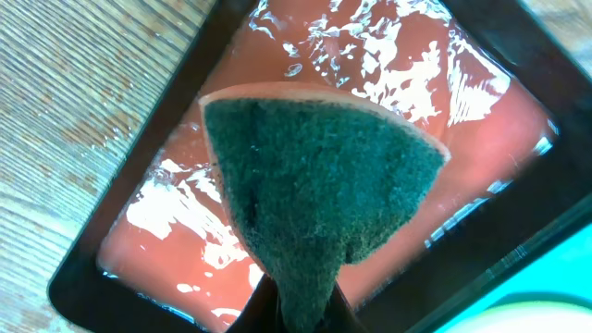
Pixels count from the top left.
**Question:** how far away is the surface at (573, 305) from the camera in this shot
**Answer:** 21.5 centimeters

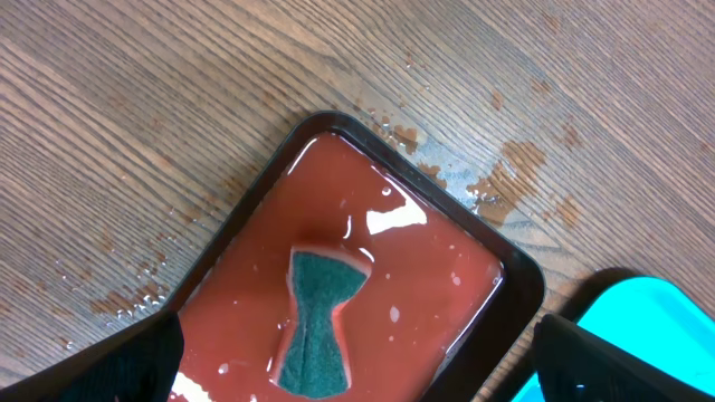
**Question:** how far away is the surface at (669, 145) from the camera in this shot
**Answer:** 27.7 centimeters

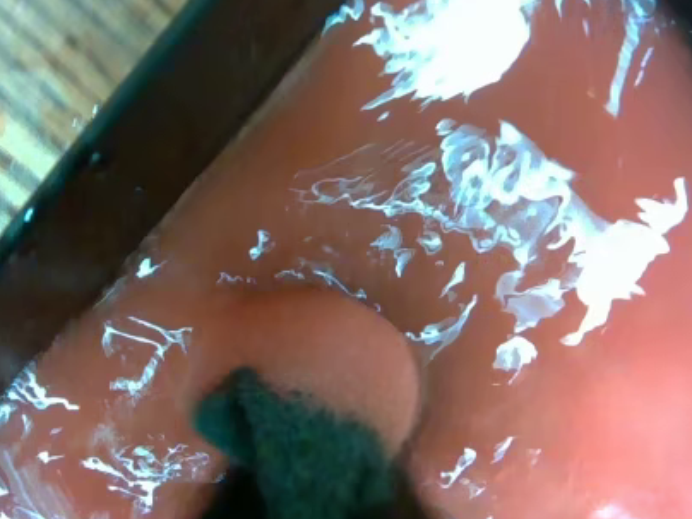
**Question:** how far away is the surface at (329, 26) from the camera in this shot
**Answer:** 8.9 centimeters

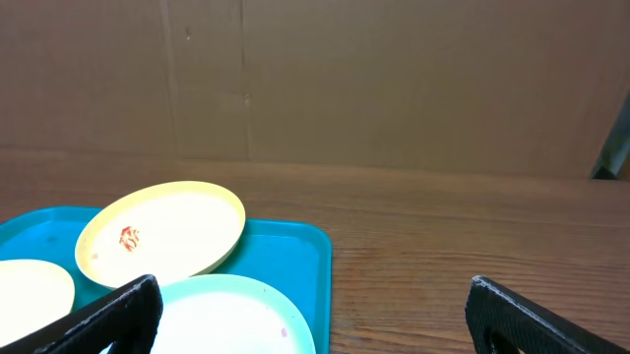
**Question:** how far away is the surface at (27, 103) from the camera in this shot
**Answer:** 63.9 centimeters

